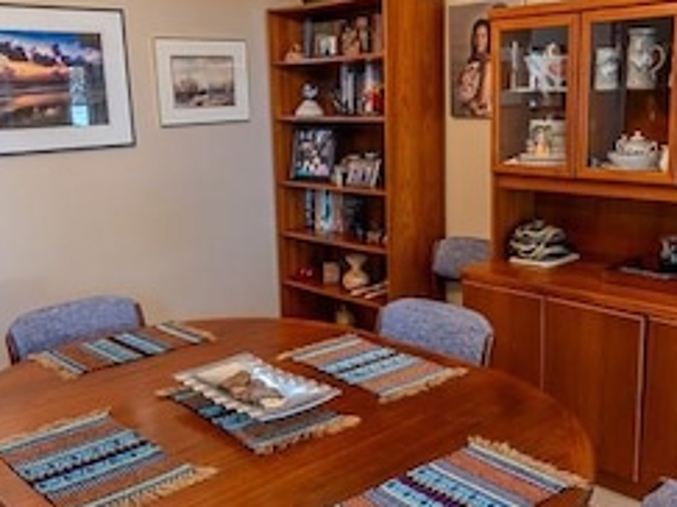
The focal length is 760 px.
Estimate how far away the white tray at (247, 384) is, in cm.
175.8
